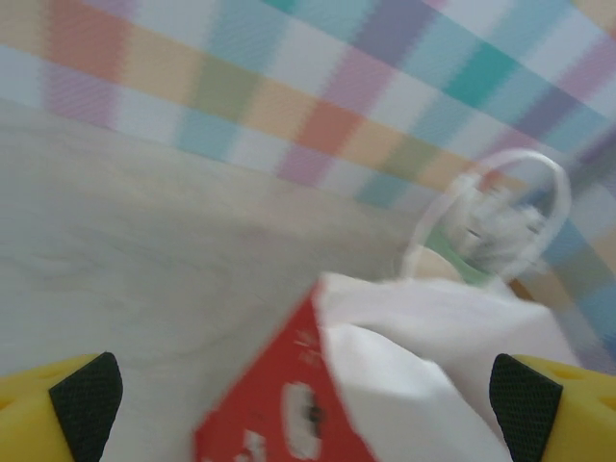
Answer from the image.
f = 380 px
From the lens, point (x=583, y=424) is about 6.5 cm away.
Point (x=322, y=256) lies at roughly 60.3 cm from the camera.
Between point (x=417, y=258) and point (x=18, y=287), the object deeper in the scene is point (x=417, y=258).
